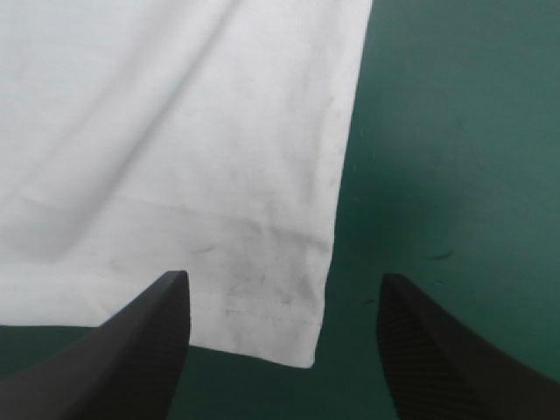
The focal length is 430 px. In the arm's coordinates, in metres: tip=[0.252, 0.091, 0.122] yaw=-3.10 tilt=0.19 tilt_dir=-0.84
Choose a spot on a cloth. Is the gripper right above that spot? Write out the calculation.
Cloth: at (173, 130)
Where the gripper would land: (295, 253)
Gap right in the image ≈ -0.046 m
Gap up in the image ≈ 0.044 m
Image right, in the arm's axes = (cos(yaw), sin(yaw)) = (cos(-3.10), sin(-3.10)) = (-0.999, -0.042)
Image up, in the arm's axes = (-sin(yaw), cos(yaw)) = (0.042, -0.999)
Move = gap right * image right + gap up * image up = -0.046 * (-0.999, -0.042) + 0.044 * (0.042, -0.999) = (0.048, -0.042) m
Target = tip + move = (0.252, 0.091) + (0.048, -0.042) = (0.300, 0.049) m
Distance to move = sqrt(0.048^2 + (-0.042)^2) = 0.064 m
Lined up (within 0.02 m)? 0.064 >= 0.02, so no
